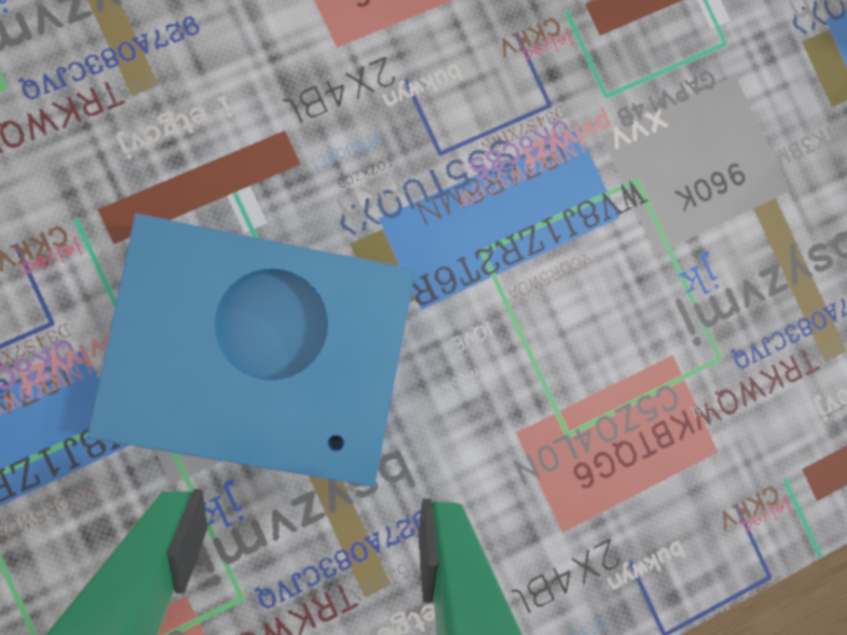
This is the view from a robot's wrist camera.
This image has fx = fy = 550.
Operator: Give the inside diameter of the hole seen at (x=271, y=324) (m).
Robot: About 0.030 metres
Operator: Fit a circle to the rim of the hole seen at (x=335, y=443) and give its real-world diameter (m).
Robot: About 0.005 metres
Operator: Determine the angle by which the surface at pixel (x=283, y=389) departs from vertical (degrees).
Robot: About 90°
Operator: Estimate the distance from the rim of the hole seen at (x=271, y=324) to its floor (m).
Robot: About 0.009 metres
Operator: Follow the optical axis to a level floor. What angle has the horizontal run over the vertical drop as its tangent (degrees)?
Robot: About 10°
